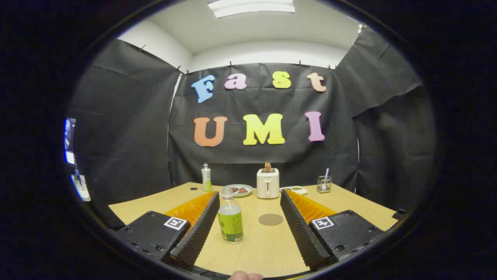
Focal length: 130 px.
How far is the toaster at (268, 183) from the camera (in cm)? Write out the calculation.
True size: about 12.1 cm
Endpoints: (256, 183), (279, 183)
Size in pixels = 279 - 256 = 23 px
Distance from the camera = focal length * true size / size in pixels = 130 * 12.1 / 23 = 68.4 cm
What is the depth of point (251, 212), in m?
0.454
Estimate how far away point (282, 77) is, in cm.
102.0
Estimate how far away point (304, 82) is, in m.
0.995
